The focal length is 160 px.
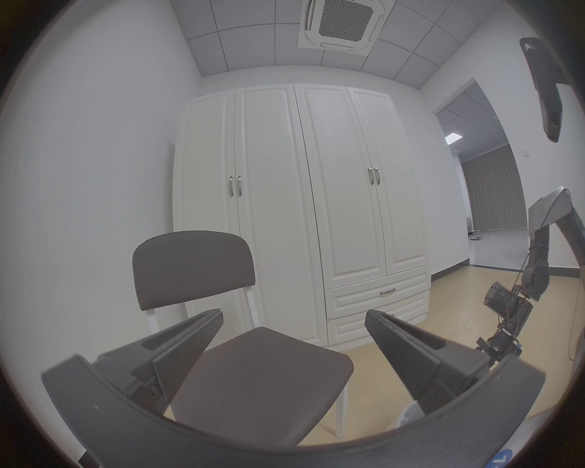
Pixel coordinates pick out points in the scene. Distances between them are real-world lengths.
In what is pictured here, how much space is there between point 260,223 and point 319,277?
421mm

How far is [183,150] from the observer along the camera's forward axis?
77.3 centimetres

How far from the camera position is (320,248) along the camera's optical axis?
81.8 cm

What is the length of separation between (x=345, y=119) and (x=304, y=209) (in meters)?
0.677

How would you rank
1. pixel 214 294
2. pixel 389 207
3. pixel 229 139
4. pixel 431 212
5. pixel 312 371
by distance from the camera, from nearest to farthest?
pixel 312 371, pixel 214 294, pixel 229 139, pixel 389 207, pixel 431 212

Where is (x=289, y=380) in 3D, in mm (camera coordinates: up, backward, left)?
(-317, -266, 7)

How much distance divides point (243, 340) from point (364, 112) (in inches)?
55.80

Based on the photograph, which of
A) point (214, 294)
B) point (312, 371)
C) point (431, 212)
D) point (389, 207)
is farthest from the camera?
point (431, 212)

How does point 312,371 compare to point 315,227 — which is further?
point 315,227

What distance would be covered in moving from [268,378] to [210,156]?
1014 mm

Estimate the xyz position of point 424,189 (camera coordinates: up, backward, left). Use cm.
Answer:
(53.4, -148.5, -155.9)

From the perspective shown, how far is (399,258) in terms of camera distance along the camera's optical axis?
854 mm

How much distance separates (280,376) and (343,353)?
0.750 metres

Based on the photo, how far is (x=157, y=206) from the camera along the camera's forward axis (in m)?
0.844

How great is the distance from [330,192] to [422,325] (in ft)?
3.680

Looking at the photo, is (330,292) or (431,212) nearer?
(330,292)

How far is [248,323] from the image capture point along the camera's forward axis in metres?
0.772

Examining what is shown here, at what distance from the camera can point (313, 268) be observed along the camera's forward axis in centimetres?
81.3

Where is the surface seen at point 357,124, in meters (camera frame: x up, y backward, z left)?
(0.719, -0.857, -0.422)

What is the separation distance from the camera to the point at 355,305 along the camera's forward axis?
2.691ft

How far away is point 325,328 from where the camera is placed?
0.810 metres

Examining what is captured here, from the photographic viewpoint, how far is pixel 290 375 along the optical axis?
28.0 cm
